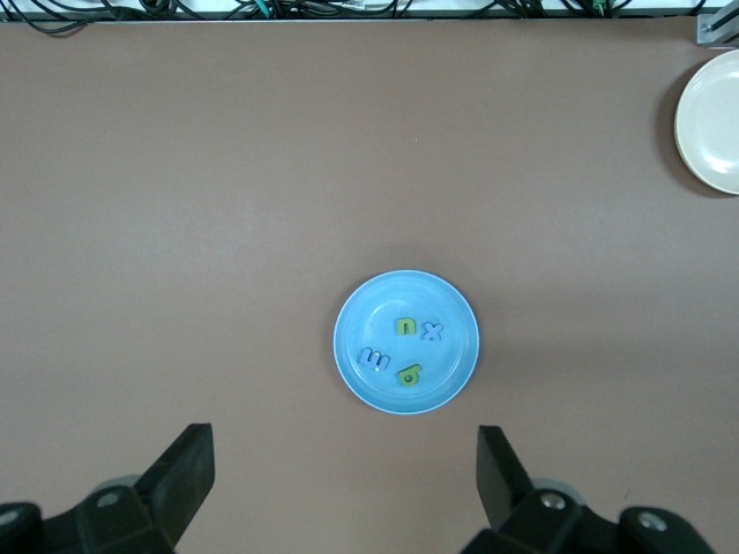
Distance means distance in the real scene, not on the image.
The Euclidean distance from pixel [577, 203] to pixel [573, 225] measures 32 mm.
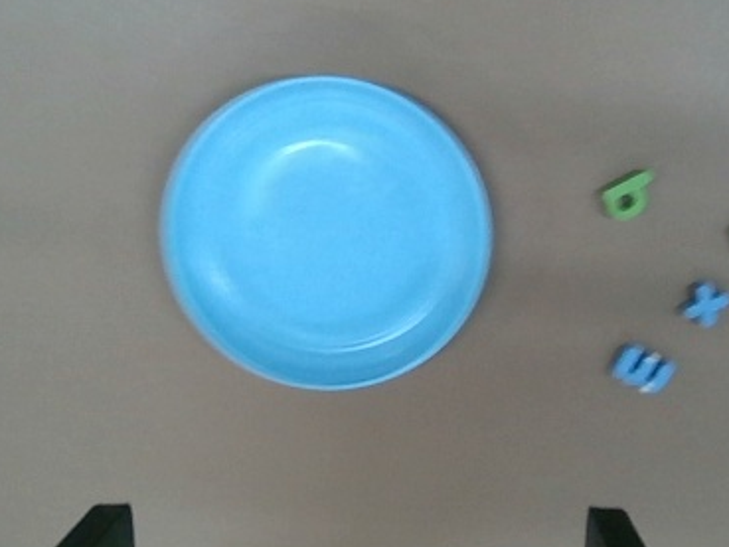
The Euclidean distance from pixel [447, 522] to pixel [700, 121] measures 330 mm.
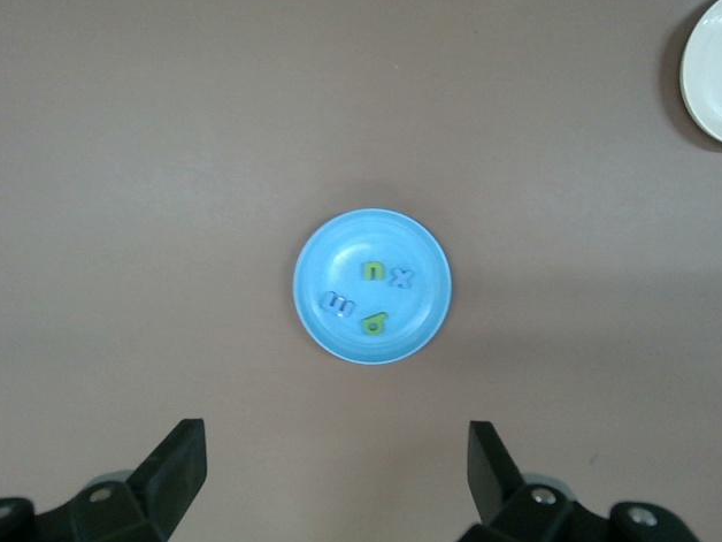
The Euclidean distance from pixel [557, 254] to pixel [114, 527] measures 601 mm.
